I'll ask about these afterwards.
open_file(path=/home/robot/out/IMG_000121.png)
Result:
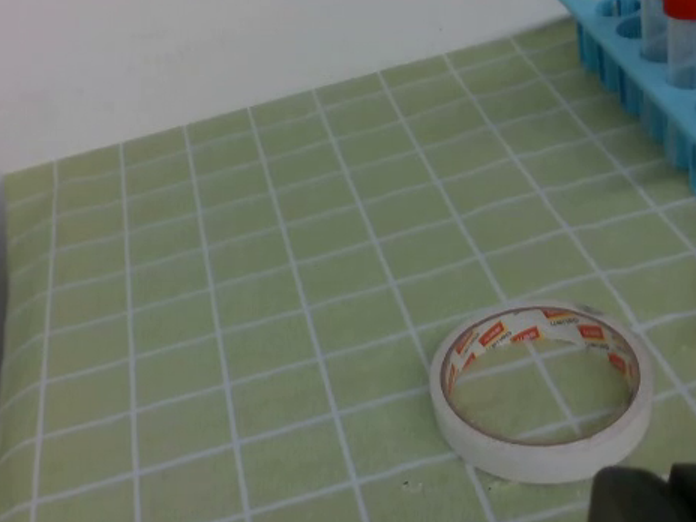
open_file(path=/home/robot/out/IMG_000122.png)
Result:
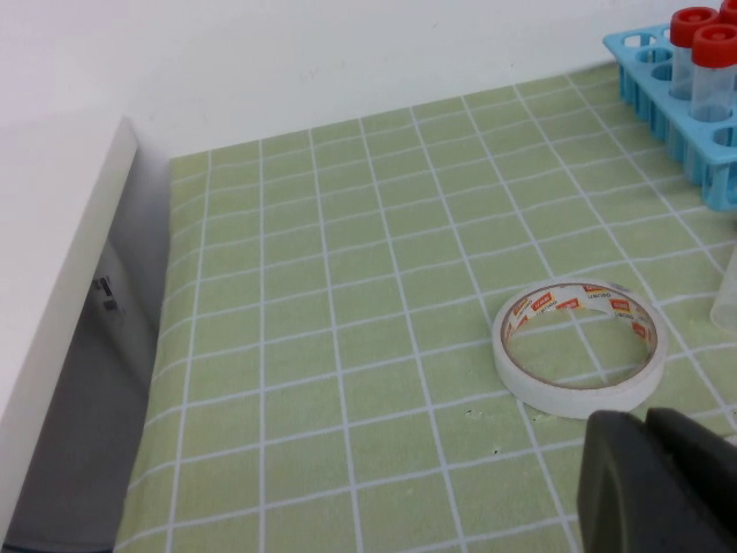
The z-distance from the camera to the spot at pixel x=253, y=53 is 648mm.
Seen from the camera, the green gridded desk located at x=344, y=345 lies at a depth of 457mm.
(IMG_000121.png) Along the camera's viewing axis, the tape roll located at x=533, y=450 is 376mm out.
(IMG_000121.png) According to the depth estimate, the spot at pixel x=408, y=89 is 687mm from the camera.
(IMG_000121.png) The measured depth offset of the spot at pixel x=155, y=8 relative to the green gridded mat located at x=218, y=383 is 179mm.
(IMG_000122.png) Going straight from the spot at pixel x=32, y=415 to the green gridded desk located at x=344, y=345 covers 188mm.
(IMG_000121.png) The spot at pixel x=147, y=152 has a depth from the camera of 686mm.
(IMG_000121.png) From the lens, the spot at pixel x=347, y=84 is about 712mm away.
